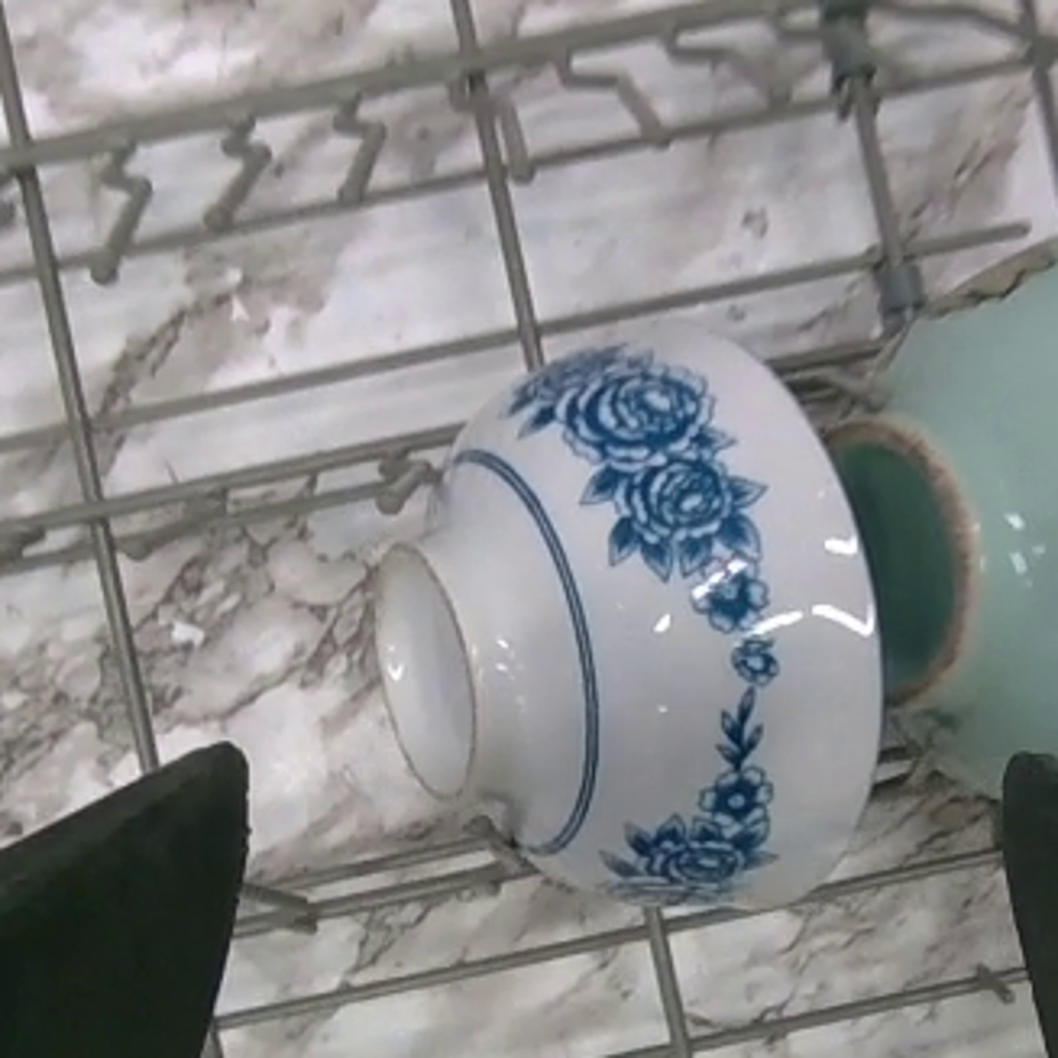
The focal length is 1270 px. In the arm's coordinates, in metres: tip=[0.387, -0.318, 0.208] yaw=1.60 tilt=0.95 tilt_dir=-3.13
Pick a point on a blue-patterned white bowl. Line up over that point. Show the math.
Blue-patterned white bowl: at (629, 622)
Where the gripper would land: (627, 763)
Gap right in the image: about 0.000 m
Gap up in the image: about 0.023 m
Image right, in the arm's axes = (cos(yaw), sin(yaw)) = (cos(1.60), sin(1.60)) = (-0.029, 1.000)
Image up, in the arm's axes = (-sin(yaw), cos(yaw)) = (-1.000, -0.029)
Move = gap right * image right + gap up * image up = 0.000 * (-0.029, 1.000) + 0.023 * (-1.000, -0.029) = (-0.023, -0.001) m
Goal = tip + move = (0.387, -0.318) + (-0.023, -0.001) = (0.364, -0.319) m
Length of the move = sqrt((-0.023)^2 + (-0.001)^2) = 0.023 m
Lined up before the move (within 0.02 m)? 0.023 >= 0.02, so no
